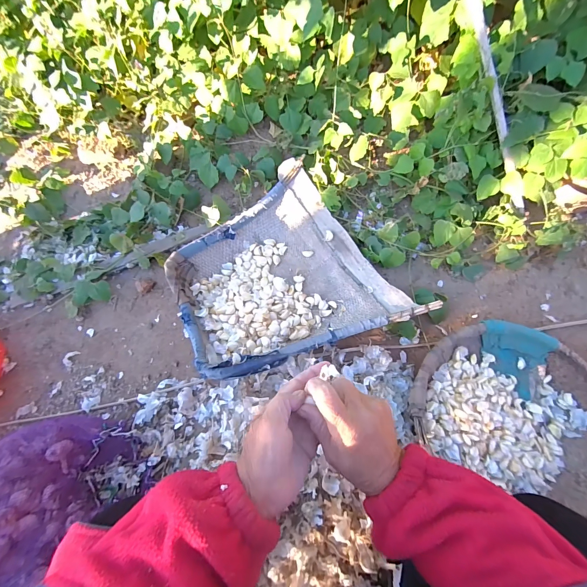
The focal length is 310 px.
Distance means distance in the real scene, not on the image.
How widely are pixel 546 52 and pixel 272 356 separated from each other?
3.492 feet

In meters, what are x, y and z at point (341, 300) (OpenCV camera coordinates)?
(0.133, 0.020, 0.852)

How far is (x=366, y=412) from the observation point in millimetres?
291

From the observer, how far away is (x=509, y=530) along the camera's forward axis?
0.252 metres

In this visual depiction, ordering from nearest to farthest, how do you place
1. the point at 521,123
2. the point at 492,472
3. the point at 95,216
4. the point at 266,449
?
the point at 266,449 → the point at 492,472 → the point at 521,123 → the point at 95,216

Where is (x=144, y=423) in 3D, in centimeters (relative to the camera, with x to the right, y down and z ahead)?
(-36.1, 31.5, 74.6)

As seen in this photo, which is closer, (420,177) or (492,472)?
(492,472)

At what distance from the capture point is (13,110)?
1.162 meters

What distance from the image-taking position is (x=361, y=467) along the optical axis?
28.7 cm

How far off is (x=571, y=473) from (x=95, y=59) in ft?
5.863

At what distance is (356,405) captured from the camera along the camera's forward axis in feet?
0.977

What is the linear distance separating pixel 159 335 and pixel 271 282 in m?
0.343

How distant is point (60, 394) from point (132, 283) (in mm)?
345

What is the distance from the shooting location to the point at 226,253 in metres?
0.931

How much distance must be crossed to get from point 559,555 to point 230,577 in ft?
0.878

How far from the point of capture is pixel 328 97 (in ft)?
3.357

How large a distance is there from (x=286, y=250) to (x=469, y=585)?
0.797 m

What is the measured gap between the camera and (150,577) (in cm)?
22.2

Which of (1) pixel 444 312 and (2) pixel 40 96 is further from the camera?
(2) pixel 40 96

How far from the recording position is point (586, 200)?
877 millimetres

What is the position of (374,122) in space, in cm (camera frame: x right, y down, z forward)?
(26.8, -56.3, 101.7)

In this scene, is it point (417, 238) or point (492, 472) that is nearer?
point (492, 472)

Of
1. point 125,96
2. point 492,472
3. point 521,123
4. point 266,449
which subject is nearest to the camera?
point 266,449
